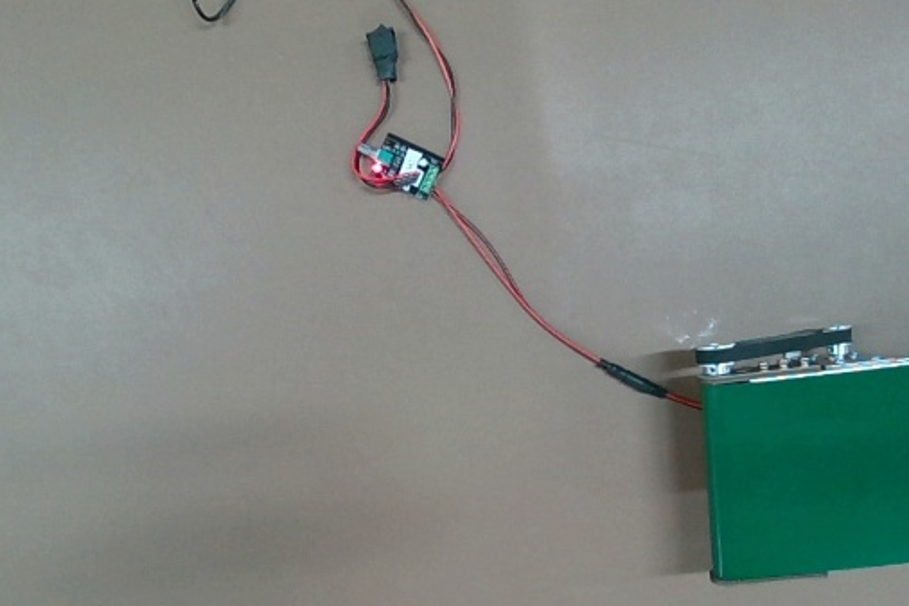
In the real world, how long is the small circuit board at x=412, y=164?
5.1cm
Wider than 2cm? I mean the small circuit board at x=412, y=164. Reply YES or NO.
YES
